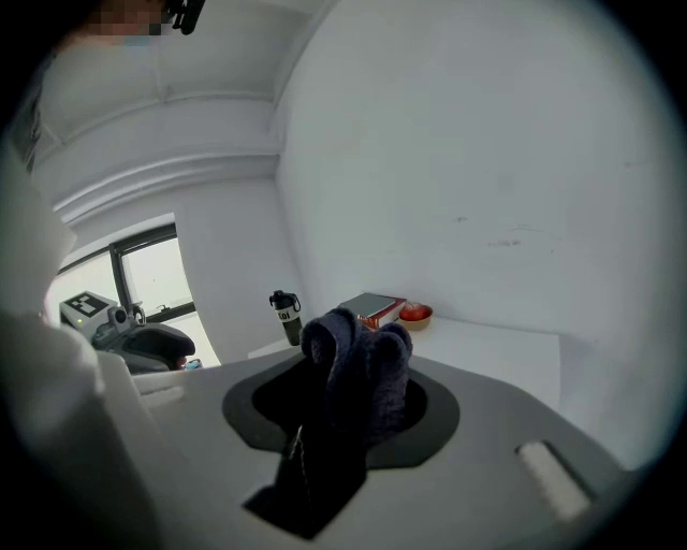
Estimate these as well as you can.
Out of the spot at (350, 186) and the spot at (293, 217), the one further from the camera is the spot at (293, 217).
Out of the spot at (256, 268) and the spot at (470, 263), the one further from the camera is the spot at (256, 268).
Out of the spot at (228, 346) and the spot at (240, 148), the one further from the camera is the spot at (228, 346).
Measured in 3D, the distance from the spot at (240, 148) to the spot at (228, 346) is 180.1 centimetres.
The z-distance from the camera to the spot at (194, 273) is 116.7 centimetres.
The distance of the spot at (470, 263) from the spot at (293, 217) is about 134.4 centimetres.
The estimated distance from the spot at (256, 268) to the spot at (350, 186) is 122.0 centimetres.
